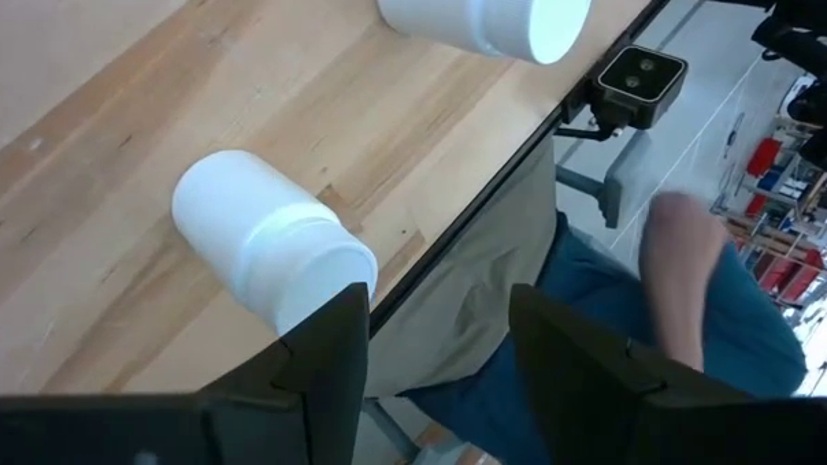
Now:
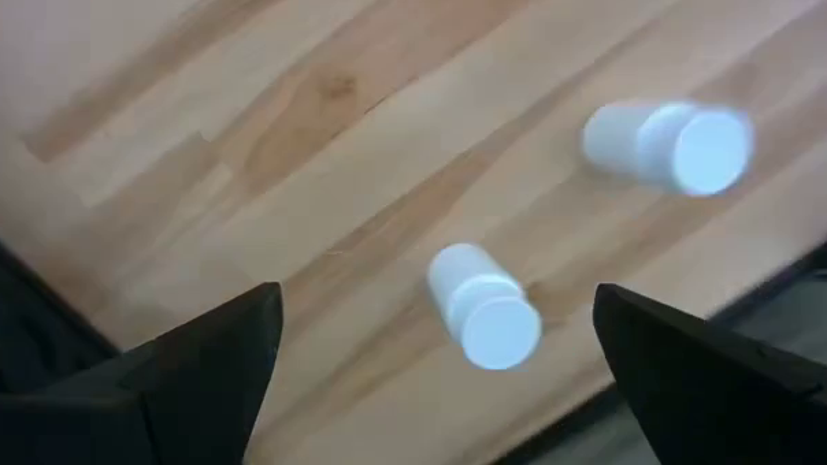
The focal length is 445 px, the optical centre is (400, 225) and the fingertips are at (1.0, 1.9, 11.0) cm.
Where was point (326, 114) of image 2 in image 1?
out of view
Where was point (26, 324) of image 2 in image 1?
out of view
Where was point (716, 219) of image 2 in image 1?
[499, 81]
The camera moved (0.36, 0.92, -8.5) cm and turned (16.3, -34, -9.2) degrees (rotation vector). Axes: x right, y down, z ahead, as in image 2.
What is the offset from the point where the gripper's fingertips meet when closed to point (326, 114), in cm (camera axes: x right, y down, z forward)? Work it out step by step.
In image 1: out of view, so can't triangulate
Depth by eye ≈ 22.9 cm
Right of the camera = (x - centre x) × depth / focal length = (326 - 400) × 22.9 / 445 = -3.8 cm
Down from the camera = (y - centre y) × depth / focal length = (114 - 225) × 22.9 / 445 = -5.7 cm
From the fingertips = (right, down, depth) - fingertips = (-3.8, -5.7, 22.9) - (1.0, 1.9, 11.0) = (-4.8, -7.6, 11.9) cm
Between the fingers? no
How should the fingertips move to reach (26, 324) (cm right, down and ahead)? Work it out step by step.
In image 1: out of view, so can't triangulate
Depth by eye ≈ 21.7 cm
Right of the camera ≈ -18.5 cm
Down from the camera ≈ 4.9 cm
From the fingertips = (right, down, depth) - fingertips = (-18.5, 4.9, 21.7) - (1.0, 1.9, 11.0) = (-19.5, 3.0, 10.7) cm
Between the fingers? no
